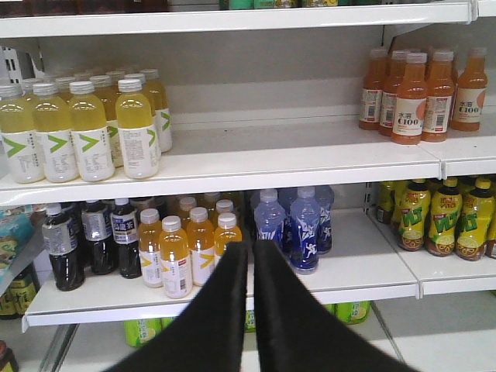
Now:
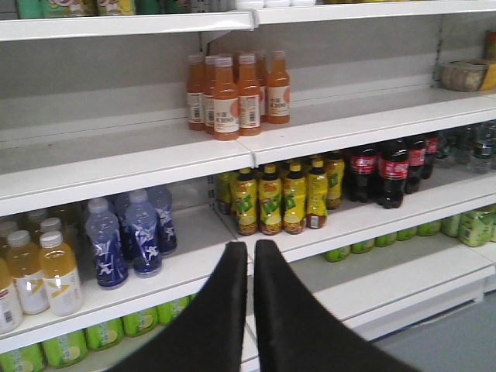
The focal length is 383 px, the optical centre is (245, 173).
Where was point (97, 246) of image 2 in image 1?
[262, 233]
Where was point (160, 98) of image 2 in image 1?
[332, 94]
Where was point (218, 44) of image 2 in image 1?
[405, 38]
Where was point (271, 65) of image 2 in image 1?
[467, 64]
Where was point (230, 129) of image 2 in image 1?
[413, 132]
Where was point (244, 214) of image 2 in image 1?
[410, 227]
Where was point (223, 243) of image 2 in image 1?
[384, 255]
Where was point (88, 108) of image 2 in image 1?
[263, 99]
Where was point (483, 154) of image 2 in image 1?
out of view
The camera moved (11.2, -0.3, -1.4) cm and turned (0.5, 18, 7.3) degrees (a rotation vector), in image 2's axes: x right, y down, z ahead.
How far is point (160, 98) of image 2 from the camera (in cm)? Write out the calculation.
In image 1: (332, 94)
Lens distortion: small
Corrected for the turn = (332, 94) rotated by (-0.5, -18, -7.3) degrees = (200, 96)
Disparity in x = 200 - 160 = 40 px
Pixels from centre = 200 - 245 = -45 px
Depth = (focal length * move right - pixels from centre * move ahead) / disparity = (383 * 11.2 - (-45) * (-1.4)) / 40 = (4289.6 - 63) / 40 = 4226.6 / 40 = 105.7 cm
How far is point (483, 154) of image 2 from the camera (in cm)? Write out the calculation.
In image 1: out of view, so can't triangulate
Depth by eye ≈ 140.9 cm
